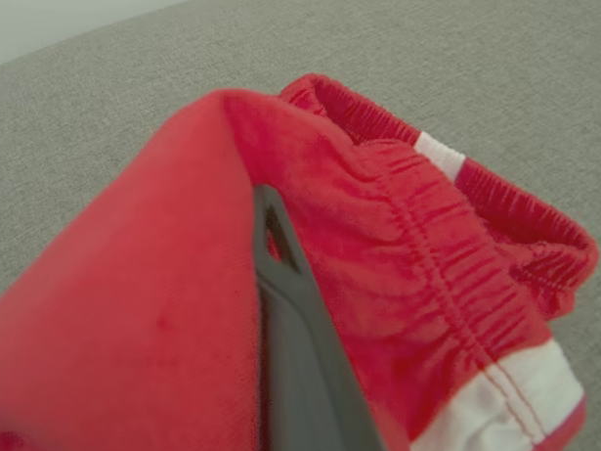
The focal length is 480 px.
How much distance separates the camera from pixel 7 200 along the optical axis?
0.525 feet

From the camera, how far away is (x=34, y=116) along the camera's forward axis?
0.588ft

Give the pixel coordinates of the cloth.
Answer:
(142,336)

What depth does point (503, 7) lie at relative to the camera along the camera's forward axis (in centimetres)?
20.6

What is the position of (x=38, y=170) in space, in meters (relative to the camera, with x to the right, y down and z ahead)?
(-0.095, -0.020, 0.165)

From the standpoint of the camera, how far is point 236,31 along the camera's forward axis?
0.198m

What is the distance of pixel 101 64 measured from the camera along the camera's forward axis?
0.628ft

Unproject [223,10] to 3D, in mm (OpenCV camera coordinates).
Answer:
(-33, -96, 208)

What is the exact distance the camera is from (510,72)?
7.38 inches

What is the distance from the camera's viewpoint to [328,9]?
8.10 inches

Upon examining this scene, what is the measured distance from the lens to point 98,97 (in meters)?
0.181
